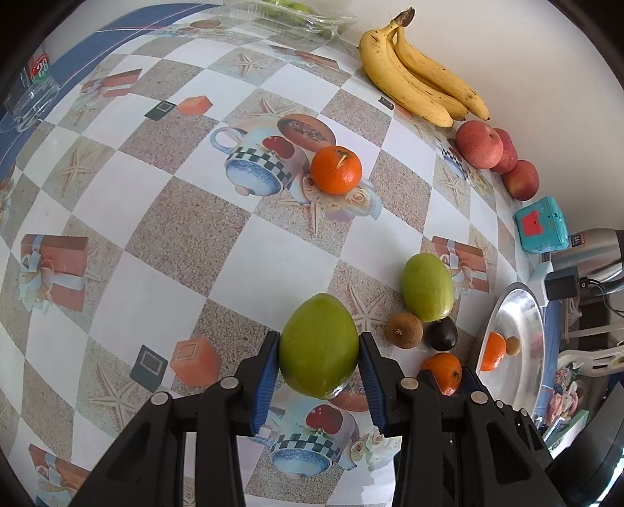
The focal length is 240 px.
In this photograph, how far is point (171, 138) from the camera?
0.138 metres

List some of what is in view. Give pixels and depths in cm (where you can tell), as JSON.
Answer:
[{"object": "glossy cloth", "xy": [187, 230], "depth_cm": 13.3}, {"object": "green mango", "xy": [319, 344], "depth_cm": 10.1}, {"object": "glass", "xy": [33, 97]}]

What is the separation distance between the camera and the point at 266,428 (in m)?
0.125

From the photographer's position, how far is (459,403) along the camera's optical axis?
0.223 ft

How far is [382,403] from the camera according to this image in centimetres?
7.1

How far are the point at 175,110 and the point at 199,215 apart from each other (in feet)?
0.363

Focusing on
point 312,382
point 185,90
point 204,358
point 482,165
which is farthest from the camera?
point 482,165

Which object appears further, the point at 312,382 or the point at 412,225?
the point at 412,225

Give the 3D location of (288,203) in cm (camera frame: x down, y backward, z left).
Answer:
(-5.0, -16.1, 1.9)

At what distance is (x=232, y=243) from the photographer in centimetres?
14.2

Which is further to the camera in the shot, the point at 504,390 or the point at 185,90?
the point at 504,390

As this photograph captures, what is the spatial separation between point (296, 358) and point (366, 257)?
3.88 inches

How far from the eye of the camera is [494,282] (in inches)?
9.10

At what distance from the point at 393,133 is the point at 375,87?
3.64 inches

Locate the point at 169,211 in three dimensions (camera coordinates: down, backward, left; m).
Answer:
(-0.042, -0.131, 0.095)

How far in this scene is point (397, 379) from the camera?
0.081 meters

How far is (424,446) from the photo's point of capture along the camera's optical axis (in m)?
0.048

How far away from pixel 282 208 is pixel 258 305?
0.067 m
